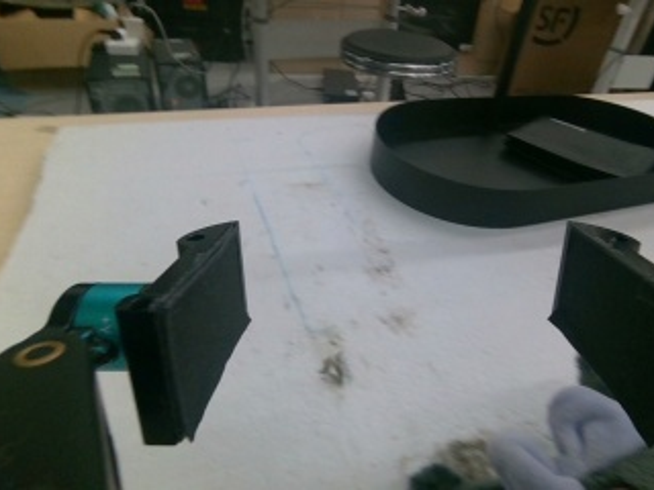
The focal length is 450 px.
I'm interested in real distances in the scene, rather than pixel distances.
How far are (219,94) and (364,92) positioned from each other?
695 mm

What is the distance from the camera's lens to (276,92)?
222.5 centimetres

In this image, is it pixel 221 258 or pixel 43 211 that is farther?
pixel 43 211

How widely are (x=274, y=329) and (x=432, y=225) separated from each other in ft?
0.432

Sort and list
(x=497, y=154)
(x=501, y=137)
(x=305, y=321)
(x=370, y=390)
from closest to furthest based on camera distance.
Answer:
(x=370, y=390) < (x=305, y=321) < (x=497, y=154) < (x=501, y=137)

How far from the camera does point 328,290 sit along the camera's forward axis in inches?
9.29

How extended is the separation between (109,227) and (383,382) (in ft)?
0.608

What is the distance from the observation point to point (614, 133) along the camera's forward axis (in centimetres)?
42.6

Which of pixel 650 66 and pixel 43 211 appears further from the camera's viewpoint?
pixel 650 66

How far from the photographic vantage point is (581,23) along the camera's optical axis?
83.50 inches

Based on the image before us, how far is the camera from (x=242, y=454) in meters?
0.165

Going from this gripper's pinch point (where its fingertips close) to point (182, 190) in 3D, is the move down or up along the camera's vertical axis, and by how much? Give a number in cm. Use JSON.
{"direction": "up", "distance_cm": 4.4}

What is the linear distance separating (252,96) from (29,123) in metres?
1.660

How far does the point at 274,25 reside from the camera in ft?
5.676

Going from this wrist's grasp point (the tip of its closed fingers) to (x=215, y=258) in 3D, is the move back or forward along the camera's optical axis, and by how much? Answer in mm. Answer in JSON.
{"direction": "back", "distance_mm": 25}

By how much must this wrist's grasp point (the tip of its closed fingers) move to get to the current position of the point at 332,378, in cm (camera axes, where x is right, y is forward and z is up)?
(-1.6, 8.0, -5.0)

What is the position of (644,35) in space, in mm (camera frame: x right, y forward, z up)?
(1498, 1964, 990)

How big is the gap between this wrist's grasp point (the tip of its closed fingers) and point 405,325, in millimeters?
113

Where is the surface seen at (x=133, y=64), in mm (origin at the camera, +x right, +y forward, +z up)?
(-575, 1369, 541)

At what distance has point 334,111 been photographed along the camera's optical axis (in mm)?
443

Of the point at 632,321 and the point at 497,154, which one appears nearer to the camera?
the point at 632,321

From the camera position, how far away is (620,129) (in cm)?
42.2

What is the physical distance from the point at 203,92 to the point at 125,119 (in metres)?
1.260

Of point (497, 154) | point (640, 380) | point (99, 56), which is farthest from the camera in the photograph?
point (99, 56)

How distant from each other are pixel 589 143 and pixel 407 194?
202 mm

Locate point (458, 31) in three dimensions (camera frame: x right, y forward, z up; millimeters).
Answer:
(819, 2687, 1327)

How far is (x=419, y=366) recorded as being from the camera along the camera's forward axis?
0.199 m
